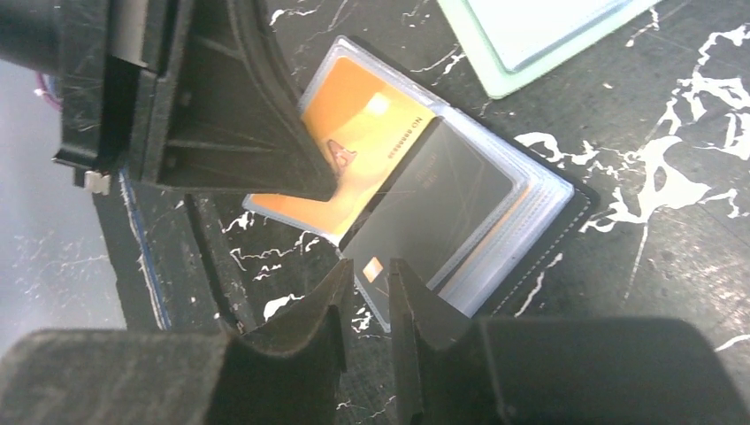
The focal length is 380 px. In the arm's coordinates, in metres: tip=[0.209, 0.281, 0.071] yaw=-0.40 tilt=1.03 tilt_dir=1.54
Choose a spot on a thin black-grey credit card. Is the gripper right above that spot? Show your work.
Thin black-grey credit card: at (448, 186)
Where the gripper would land: (426, 258)
Gap right in the image ≈ 0.022 m
Gap up in the image ≈ 0.033 m
Image right, in the arm's axes = (cos(yaw), sin(yaw)) = (cos(-0.40), sin(-0.40)) = (0.921, -0.389)
Image up, in the arm's axes = (-sin(yaw), cos(yaw)) = (0.389, 0.921)
Move = gap right * image right + gap up * image up = 0.022 * (0.921, -0.389) + 0.033 * (0.389, 0.921) = (0.033, 0.022) m
Goal = tip + move = (0.209, 0.281) + (0.033, 0.022) = (0.242, 0.303) m
Length of the move = sqrt(0.033^2 + 0.022^2) = 0.040 m
Lined up (within 0.02 m)? 0.040 >= 0.02, so no
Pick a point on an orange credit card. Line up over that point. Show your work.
Orange credit card: at (365, 121)
Where the gripper would land: (426, 258)
Gap right in the image ≈ -0.012 m
Gap up in the image ≈ 0.063 m
Image right, in the arm's axes = (cos(yaw), sin(yaw)) = (cos(-0.40), sin(-0.40)) = (0.921, -0.389)
Image up, in the arm's axes = (-sin(yaw), cos(yaw)) = (0.389, 0.921)
Move = gap right * image right + gap up * image up = -0.012 * (0.921, -0.389) + 0.063 * (0.389, 0.921) = (0.013, 0.063) m
Goal = tip + move = (0.209, 0.281) + (0.013, 0.063) = (0.222, 0.344) m
Length of the move = sqrt(0.013^2 + 0.063^2) = 0.064 m
Lined up before the move (within 0.02 m)? 0.064 >= 0.02, so no
